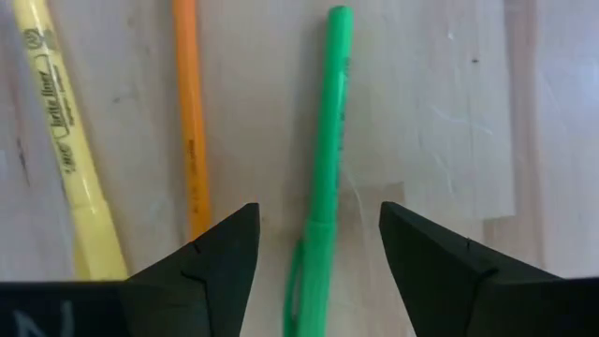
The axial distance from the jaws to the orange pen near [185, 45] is 1.8 centimeters.
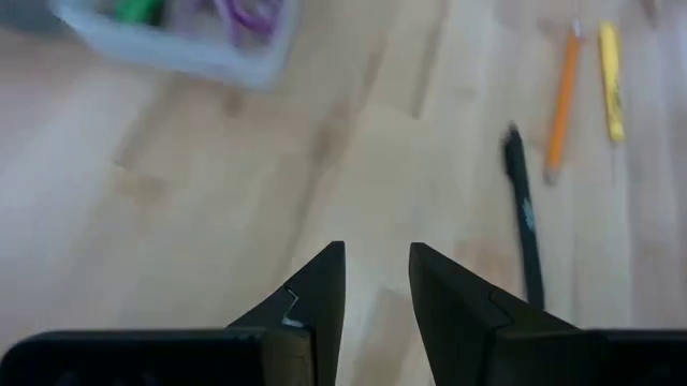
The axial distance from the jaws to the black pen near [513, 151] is 16.0 centimeters.
